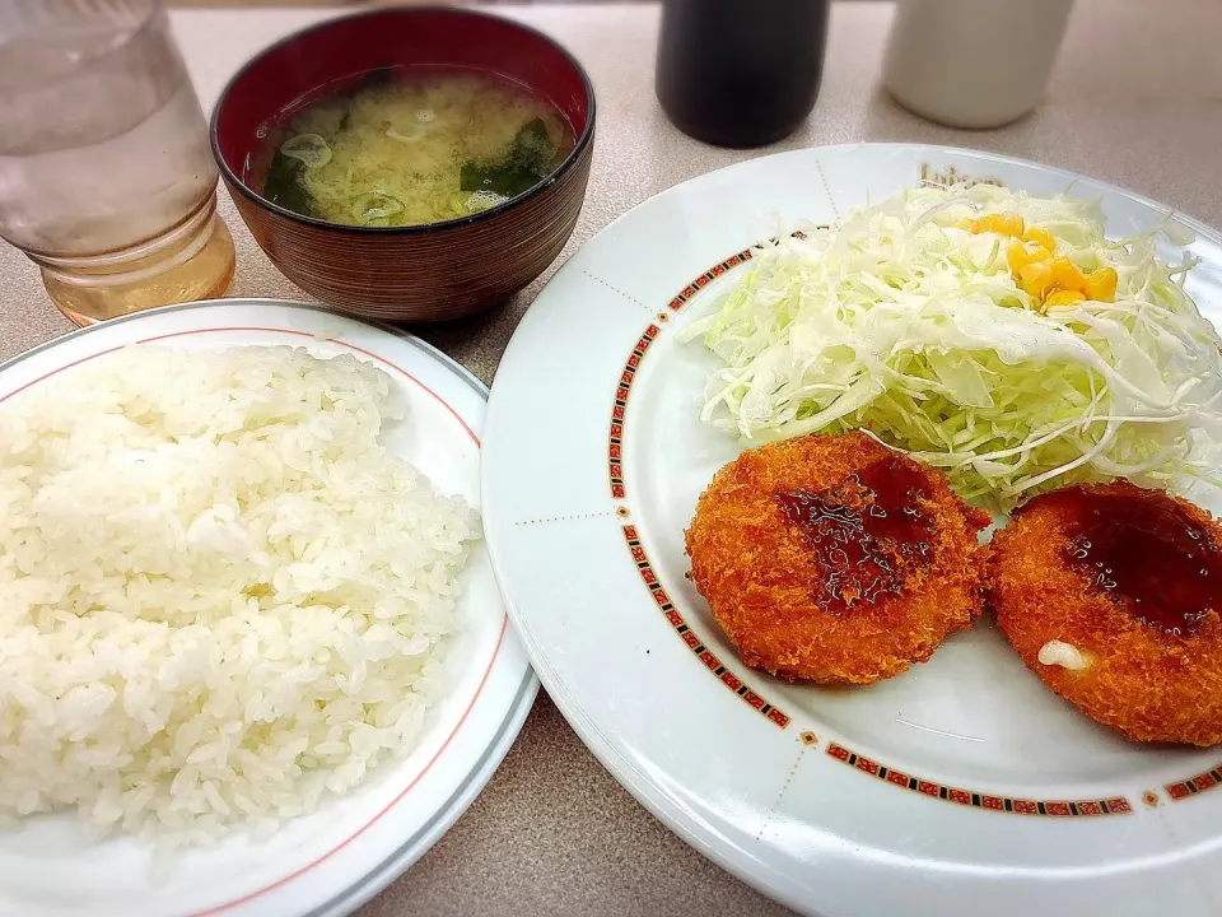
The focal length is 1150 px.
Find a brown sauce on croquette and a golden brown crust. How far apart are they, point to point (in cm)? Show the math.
Brown sauce on croquette: pixel (864, 530), depth ~ 29.1 cm
Golden brown crust: pixel (788, 571), depth ~ 28.1 cm
Offset in the image plane ~ 2.3 cm
Depth offset = 29.1 - 28.1 = 1.0 cm
Distance = sqrt(offset in the image plane**2 + depth offset**2) = sqrt(2.3**2 + 1.0**2) = 2.5 cm
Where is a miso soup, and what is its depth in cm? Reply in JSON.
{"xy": [414, 149], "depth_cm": 37.3}
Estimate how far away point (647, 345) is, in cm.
34.8
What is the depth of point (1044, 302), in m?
0.331
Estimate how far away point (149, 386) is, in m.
0.314
